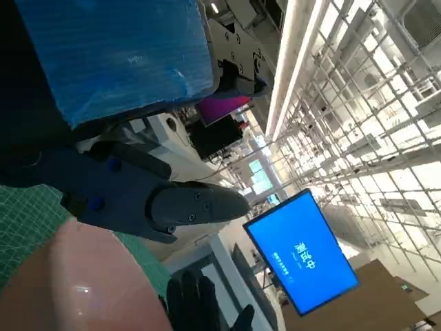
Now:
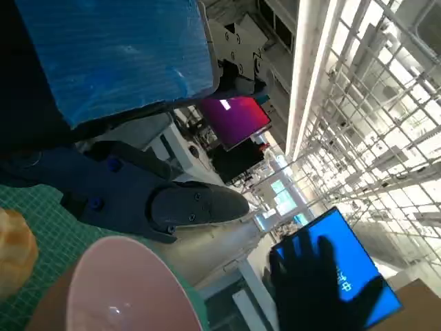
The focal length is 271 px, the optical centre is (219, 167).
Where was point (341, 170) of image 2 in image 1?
[317, 154]
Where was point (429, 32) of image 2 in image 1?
[414, 23]
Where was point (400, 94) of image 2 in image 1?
[380, 83]
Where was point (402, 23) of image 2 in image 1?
[390, 11]
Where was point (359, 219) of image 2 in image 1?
[329, 202]
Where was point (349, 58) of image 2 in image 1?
[335, 42]
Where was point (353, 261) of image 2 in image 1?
[319, 241]
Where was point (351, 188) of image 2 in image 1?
[325, 172]
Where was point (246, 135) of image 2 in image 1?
[226, 112]
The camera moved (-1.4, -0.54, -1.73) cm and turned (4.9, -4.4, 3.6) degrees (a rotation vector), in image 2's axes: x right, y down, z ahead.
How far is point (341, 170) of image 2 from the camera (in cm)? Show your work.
In image 1: (317, 154)
Lens distortion: small
With the camera's turn undone = (317, 154) rotated by (-4.9, 4.4, -3.6) degrees = (341, 170)
Disparity in x = 341 - 341 = 0 px, too small to triangulate
Estimated depth ≈ 539.4 cm
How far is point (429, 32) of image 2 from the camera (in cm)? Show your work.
In image 1: (414, 23)
Lens distortion: small
With the camera's turn undone = (414, 23) rotated by (-4.9, 4.4, -3.6) degrees = (429, 32)
Disparity in x = 429 - 429 = 0 px, too small to triangulate
Estimated depth ≈ 255.2 cm
